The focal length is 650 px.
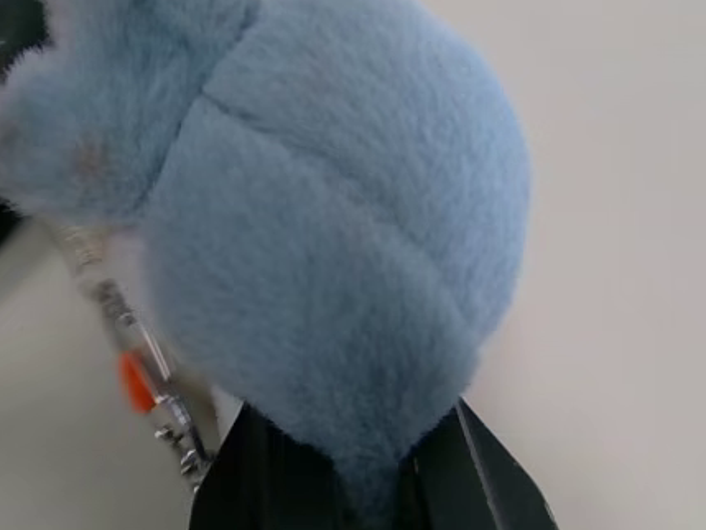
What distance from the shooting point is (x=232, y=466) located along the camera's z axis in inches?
2.58

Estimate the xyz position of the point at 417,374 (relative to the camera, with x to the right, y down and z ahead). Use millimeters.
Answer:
(6, 11, 64)

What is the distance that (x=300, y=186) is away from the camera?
0.07 metres

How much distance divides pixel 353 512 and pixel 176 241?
34 mm

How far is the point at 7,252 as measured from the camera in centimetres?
12.5

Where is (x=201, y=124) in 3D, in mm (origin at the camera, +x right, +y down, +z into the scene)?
(-16, -15, 67)

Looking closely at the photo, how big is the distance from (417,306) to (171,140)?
0.099 feet

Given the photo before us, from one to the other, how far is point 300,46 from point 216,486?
0.05 meters

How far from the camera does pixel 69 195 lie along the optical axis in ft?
0.21

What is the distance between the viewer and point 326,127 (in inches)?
2.59

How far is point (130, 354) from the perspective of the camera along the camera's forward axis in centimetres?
12.1

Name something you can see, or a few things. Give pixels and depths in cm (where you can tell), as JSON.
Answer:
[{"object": "thin metal chain", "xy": [191, 453]}, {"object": "grey-blue plush wad", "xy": [320, 239], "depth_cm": 6.4}]

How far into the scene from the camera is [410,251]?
0.07 m

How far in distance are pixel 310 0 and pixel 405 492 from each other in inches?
2.07

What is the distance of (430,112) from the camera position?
69 mm
